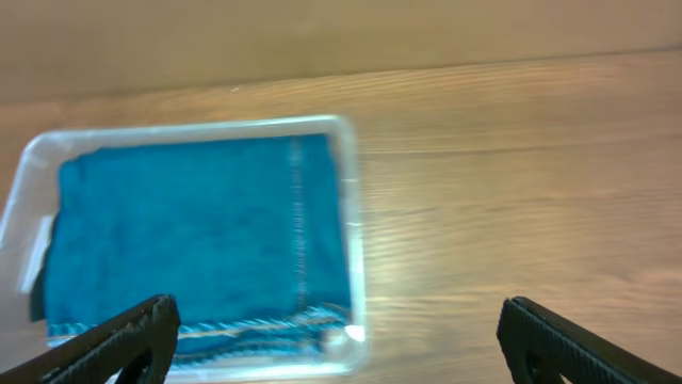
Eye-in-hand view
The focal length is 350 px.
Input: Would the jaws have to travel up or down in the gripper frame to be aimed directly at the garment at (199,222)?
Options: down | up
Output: down
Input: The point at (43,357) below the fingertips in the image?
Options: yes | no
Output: yes
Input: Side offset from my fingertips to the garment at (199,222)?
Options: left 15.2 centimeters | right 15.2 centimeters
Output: left 15.2 centimeters
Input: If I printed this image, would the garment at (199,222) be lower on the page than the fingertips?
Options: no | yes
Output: no
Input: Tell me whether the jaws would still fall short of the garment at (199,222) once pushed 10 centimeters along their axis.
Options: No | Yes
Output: Yes
